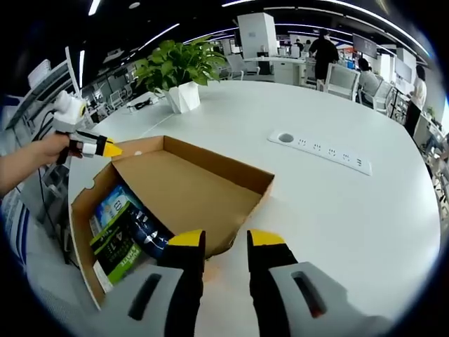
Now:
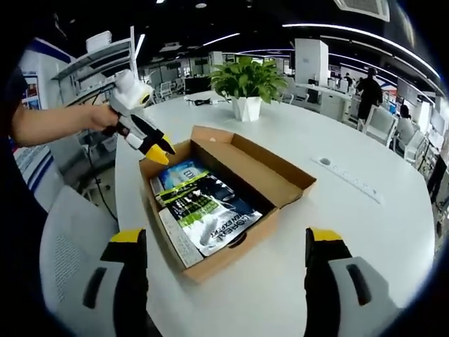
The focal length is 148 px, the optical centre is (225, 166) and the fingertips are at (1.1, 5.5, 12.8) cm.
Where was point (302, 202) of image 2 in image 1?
[264, 207]
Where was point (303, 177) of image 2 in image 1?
[255, 176]
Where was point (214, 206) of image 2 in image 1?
[137, 253]
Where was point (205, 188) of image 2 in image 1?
[126, 227]
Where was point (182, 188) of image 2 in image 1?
[107, 231]
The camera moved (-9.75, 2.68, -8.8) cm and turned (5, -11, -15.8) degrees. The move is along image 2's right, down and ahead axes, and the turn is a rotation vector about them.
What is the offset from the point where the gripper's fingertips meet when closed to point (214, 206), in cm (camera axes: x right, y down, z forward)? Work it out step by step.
Match in image 1: (137, 253)
Lens distortion: too large to triangulate
Depth by eye: about 24.3 cm
Right of the camera: about -1.8 cm
Down from the camera: about 6.9 cm
From the fingertips = (right, down, depth) - fingertips = (-1.8, 6.9, 24.3) - (1.1, 5.5, 12.8) = (-2.9, 1.4, 11.5) cm
Between the fingers? no
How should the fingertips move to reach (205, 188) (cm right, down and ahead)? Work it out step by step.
Match in image 1: (126, 227)
Lens distortion: too large to triangulate
Depth by eye: about 28.2 cm
Right of the camera: about -3.7 cm
Down from the camera: about 4.3 cm
From the fingertips = (right, down, depth) - fingertips = (-3.7, 4.3, 28.2) - (1.1, 5.5, 12.8) = (-4.8, -1.2, 15.4) cm
Between the fingers? no
